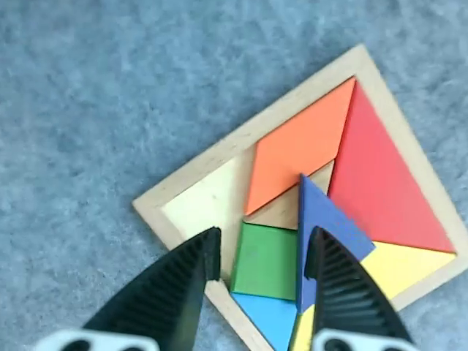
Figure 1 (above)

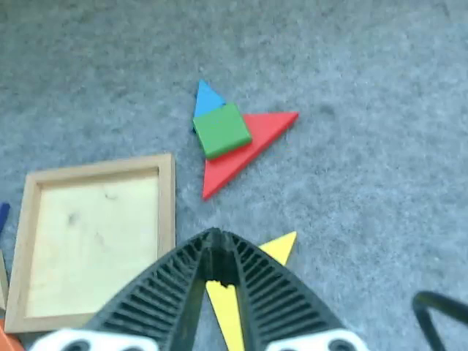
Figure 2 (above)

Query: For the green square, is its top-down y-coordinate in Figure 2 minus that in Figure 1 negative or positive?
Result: negative
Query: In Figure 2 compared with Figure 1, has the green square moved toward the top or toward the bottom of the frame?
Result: toward the top
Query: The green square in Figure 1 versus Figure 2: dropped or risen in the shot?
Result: dropped
